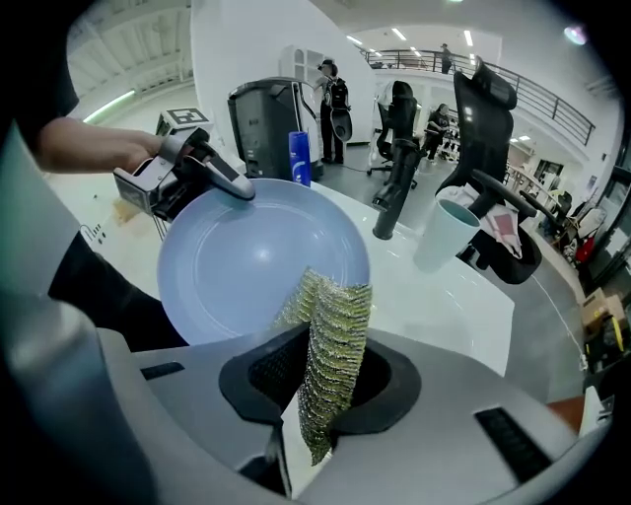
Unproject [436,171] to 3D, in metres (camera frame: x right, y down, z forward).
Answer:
(2.123, -1.514, 2.196)

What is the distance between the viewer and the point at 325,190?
17.52 inches

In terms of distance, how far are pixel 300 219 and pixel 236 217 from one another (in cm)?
9.7

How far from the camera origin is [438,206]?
0.616 feet

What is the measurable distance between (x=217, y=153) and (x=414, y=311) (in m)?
0.382

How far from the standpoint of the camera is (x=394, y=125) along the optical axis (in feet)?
3.838

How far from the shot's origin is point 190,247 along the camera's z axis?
0.158 meters

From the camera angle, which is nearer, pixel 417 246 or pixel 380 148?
pixel 417 246

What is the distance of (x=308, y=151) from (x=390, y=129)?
5.144 ft

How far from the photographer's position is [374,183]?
1.626 meters

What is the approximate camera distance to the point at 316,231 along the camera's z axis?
0.229 m

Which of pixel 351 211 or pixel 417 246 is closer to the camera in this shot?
pixel 417 246

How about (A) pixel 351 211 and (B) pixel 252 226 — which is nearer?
(B) pixel 252 226

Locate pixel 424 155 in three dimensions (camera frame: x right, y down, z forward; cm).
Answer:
(119.2, -113.5, 137.1)

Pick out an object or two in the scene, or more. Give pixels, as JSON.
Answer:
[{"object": "scrubber", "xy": [327, 345]}, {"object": "plate", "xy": [251, 256]}]

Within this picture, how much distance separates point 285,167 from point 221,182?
4.183 ft

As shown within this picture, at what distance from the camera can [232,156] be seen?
789 mm

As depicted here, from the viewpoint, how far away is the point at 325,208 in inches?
8.99
